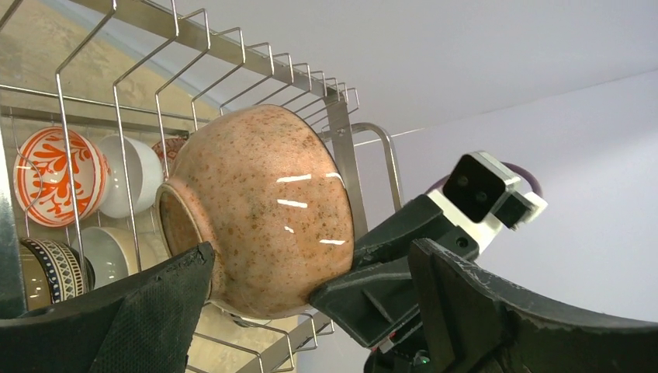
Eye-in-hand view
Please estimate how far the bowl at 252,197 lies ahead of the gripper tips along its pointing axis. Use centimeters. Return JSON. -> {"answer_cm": 1.8}
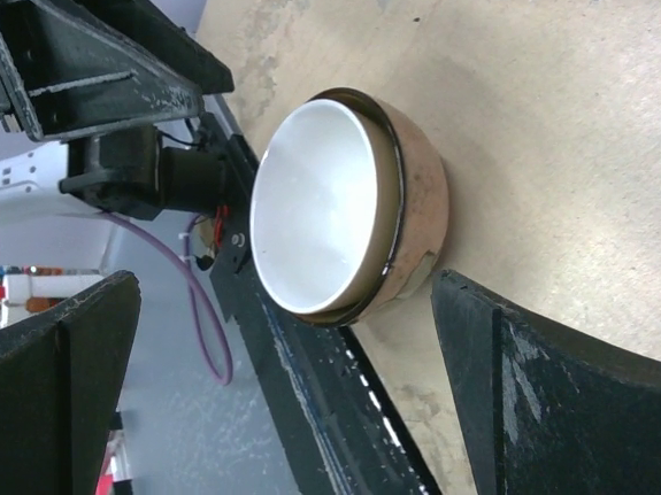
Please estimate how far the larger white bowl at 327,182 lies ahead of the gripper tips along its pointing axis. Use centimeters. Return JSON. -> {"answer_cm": 13.0}
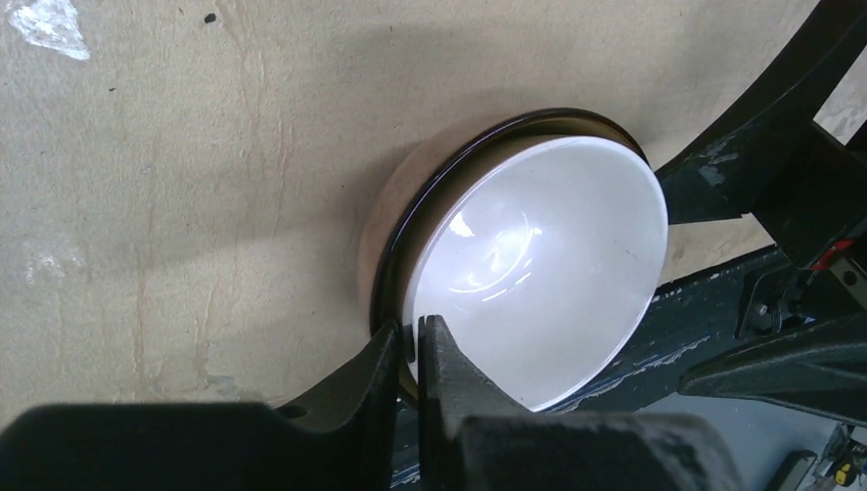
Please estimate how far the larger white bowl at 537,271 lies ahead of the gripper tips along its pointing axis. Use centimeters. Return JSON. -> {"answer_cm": 5.0}
